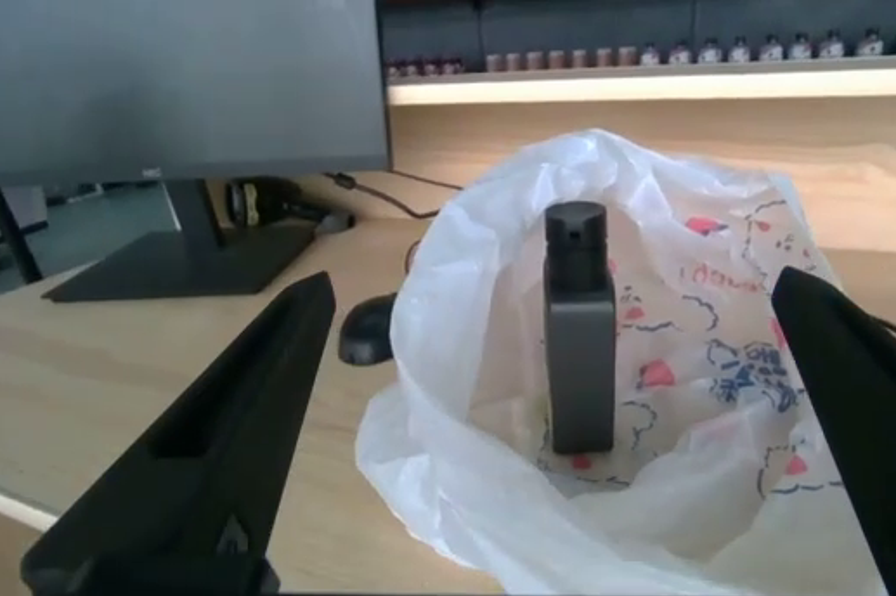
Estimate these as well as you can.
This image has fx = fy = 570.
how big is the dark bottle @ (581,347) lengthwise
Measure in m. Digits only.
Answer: 0.138
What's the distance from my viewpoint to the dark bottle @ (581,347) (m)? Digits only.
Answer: 0.288
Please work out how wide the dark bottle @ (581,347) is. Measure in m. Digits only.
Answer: 0.035
